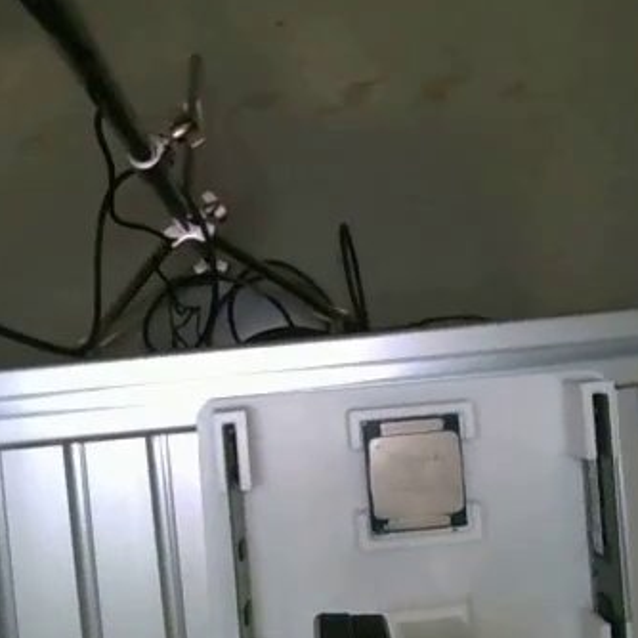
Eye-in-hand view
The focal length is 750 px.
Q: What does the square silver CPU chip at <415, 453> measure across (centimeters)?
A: 4.3 cm
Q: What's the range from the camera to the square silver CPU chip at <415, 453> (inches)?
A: 13.5 in
